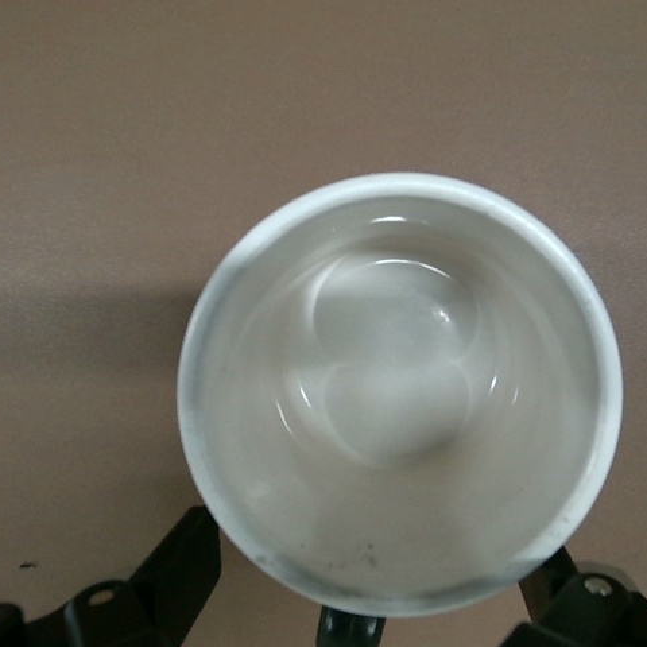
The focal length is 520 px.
**The cup — how wide is it in reality? Use m.**
Roughly 0.10m.

